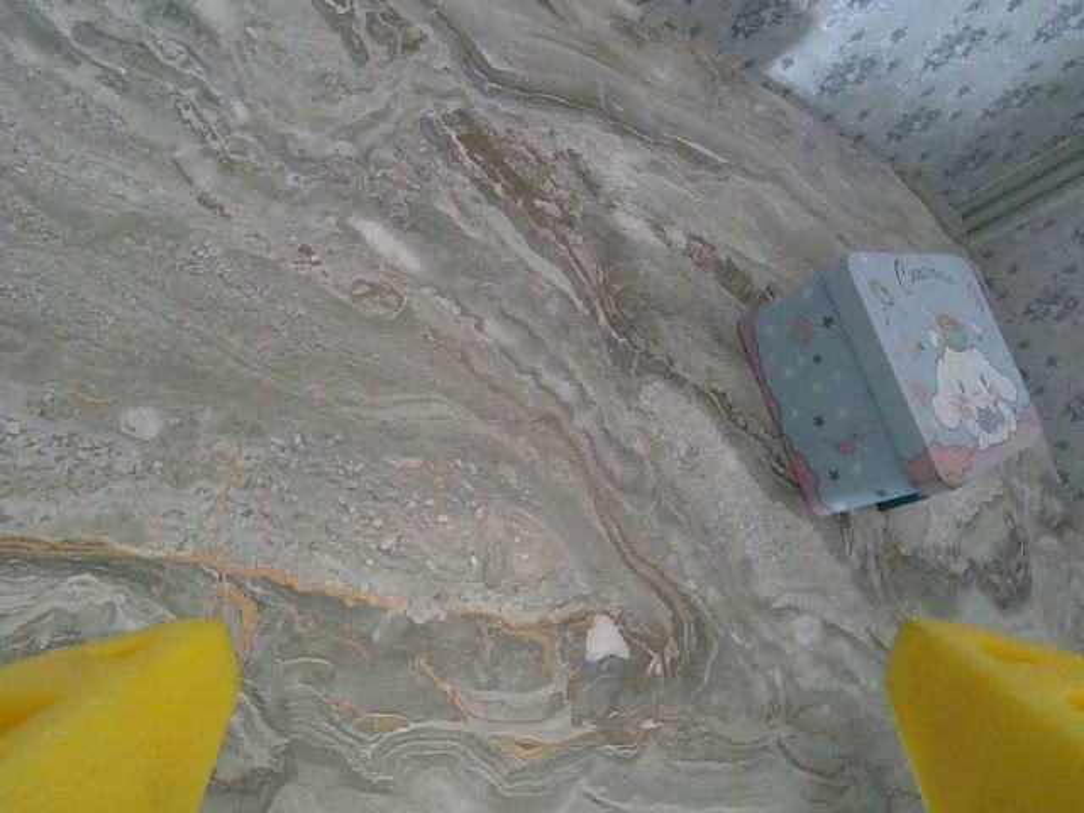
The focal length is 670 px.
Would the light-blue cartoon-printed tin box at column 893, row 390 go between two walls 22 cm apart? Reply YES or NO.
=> YES.
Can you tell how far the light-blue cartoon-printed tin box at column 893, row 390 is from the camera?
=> 32.5 cm.
